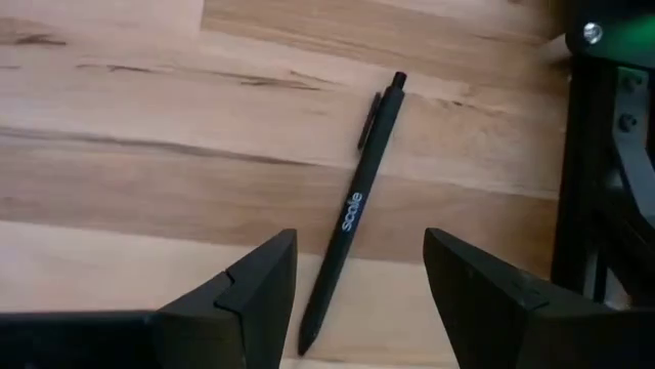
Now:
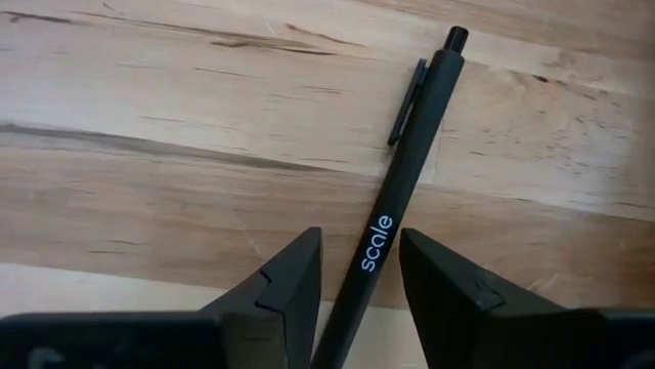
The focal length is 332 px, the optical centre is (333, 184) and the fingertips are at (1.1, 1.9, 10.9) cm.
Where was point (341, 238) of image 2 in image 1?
[328, 210]
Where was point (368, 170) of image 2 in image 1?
[344, 165]
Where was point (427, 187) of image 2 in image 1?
[383, 174]
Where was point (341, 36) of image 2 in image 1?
[325, 77]
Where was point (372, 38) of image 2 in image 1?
[345, 79]
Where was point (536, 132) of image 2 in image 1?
[456, 139]
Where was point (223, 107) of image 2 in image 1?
[249, 124]
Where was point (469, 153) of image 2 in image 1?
[411, 152]
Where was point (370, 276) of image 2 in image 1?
[348, 234]
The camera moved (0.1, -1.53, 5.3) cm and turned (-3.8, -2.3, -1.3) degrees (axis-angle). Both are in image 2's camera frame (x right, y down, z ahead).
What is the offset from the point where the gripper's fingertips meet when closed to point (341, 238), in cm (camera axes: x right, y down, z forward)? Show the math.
In image 1: (328, 210)
Lens distortion: small
Corrected for the turn = (328, 210) rotated by (3.8, 2.3, 1.3) degrees = (341, 188)
Parallax in y = 188 - 238 = -50 px
Pixels from centre = 188 - 184 = 4 px
Depth = (focal length · move down - pixels from centre · move ahead) / parallax = (332 · (-1.53) - 4 · 5.3) / (-50) = (-507.96 - 21.2) / (-50) = -529.16 / (-50) = 10.6 cm
Right of the camera = (x - centre x) · depth / focal length = (341 - 333) · 10.6 / 332 = 0.3 cm
Down from the camera = (y - centre y) · depth / focal length = (238 - 184) · 10.6 / 332 = 1.7 cm
Offset = (right, down, depth) - fingertips = (0.3, 1.7, 10.6) - (1.1, 1.9, 10.9) = (-0.8, -0.2, -0.3) cm
Would the fingertips close on that exact spot? yes
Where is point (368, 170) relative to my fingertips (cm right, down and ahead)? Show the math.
In image 1: (344, 165)
Lens distortion: small
Corrected for the turn = (344, 165) rotated by (3.8, 2.3, 1.3) degrees = (358, 143)
Parallax in y = 143 - 170 = -27 px
Pixels from centre = 143 - 184 = -41 px
Depth = (focal length · move down - pixels from centre · move ahead) / parallax = (332 · (-1.53) - (-41) · 5.3) / (-27) = (-507.96 - (-217.3)) / (-27) = -290.66 / (-27) = 10.8 cm
Right of the camera = (x - centre x) · depth / focal length = (368 - 333) · 10.8 / 332 = 1.1 cm
Down from the camera = (y - centre y) · depth / focal length = (170 - 184) · 10.8 / 332 = -0.5 cm
Offset = (right, down, depth) - fingertips = (1.1, -0.5, 10.8) - (1.1, 1.9, 10.9) = (0.0, -2.4, -0.1) cm
Would the fingertips close on that exact spot? no
